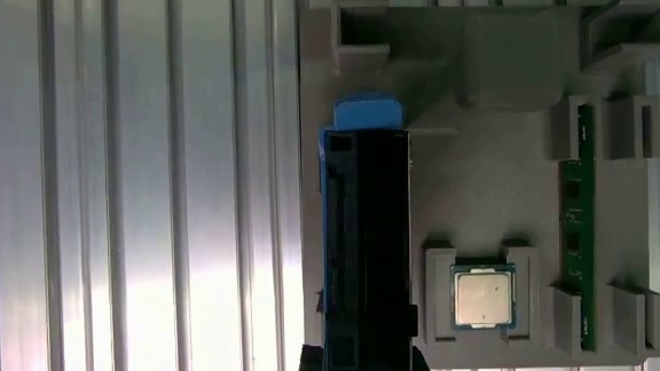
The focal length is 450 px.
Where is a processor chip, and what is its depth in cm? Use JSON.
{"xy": [482, 287], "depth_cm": 25.7}
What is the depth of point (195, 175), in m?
0.277
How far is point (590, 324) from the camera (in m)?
0.245
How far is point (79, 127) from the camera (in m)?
0.276
